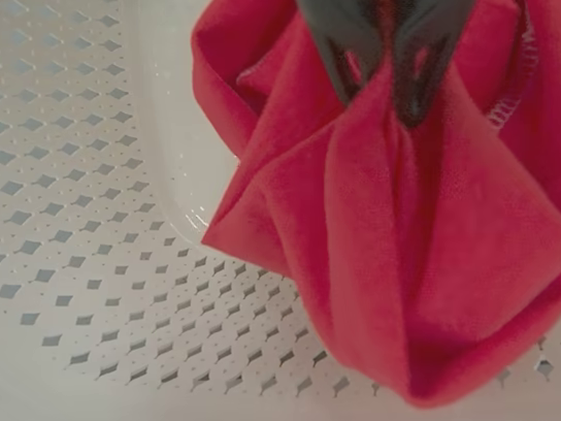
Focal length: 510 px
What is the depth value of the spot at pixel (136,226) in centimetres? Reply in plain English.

The spot at pixel (136,226) has a depth from the camera of 27.6 centimetres.

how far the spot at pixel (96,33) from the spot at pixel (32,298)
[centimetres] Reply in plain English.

The spot at pixel (32,298) lies at a distance from the spot at pixel (96,33) of about 12.2 centimetres.

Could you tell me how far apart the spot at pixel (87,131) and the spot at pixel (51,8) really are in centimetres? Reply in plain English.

Measured point to point, the spot at pixel (87,131) and the spot at pixel (51,8) are 5.6 centimetres apart.

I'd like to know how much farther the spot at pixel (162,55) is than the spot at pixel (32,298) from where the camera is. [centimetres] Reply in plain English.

Relative to the spot at pixel (32,298), the spot at pixel (162,55) is further back by 5.2 centimetres.

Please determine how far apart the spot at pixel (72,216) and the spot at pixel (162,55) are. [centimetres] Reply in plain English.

Between the spot at pixel (72,216) and the spot at pixel (162,55), the distance is 9.5 centimetres.

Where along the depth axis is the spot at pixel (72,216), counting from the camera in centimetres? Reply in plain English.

The camera's distance to the spot at pixel (72,216) comes out to 25.1 centimetres.

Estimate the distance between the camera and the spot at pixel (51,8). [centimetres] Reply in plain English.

From the lens, the spot at pixel (51,8) is about 23.0 centimetres away.

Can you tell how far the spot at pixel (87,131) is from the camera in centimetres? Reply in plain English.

From where the picture was taken, the spot at pixel (87,131) is about 25.5 centimetres away.

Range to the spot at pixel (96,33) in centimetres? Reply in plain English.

Judging by eye, the spot at pixel (96,33) is 25.0 centimetres from the camera.

